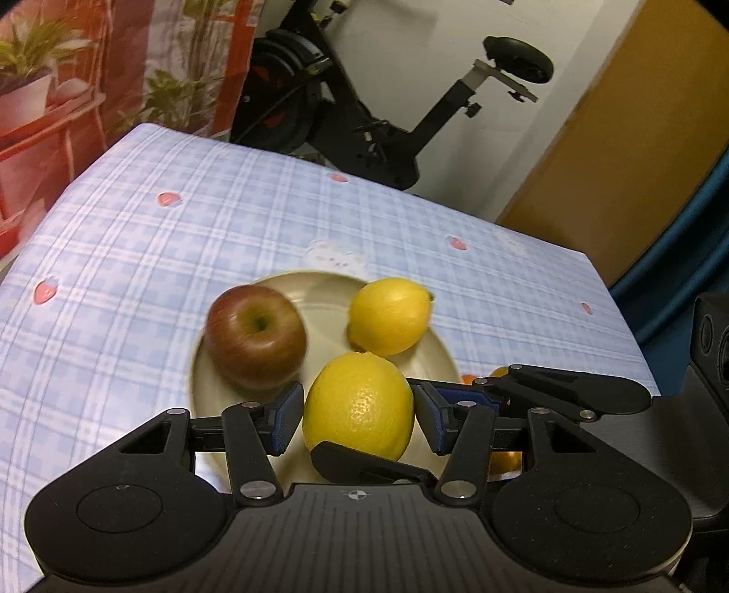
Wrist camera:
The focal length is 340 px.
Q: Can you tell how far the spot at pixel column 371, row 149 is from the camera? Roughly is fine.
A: 36 inches
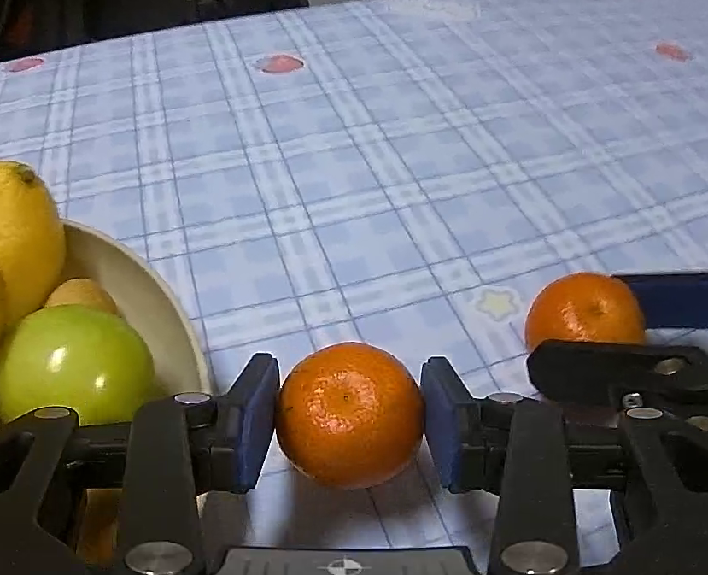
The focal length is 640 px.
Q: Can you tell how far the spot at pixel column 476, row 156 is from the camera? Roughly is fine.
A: 11 inches
